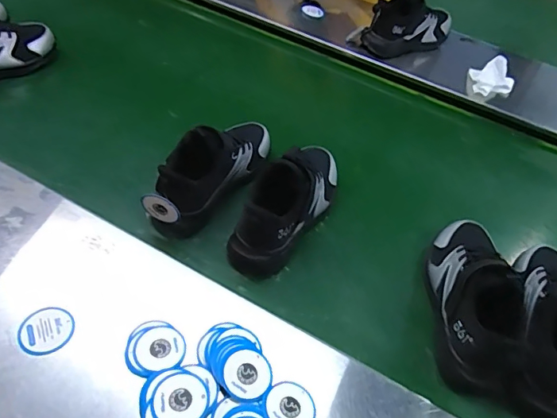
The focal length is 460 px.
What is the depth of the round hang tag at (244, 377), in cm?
43.2
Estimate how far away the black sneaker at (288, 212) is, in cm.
57.8
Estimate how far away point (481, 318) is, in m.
0.47
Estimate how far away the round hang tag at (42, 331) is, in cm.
44.2
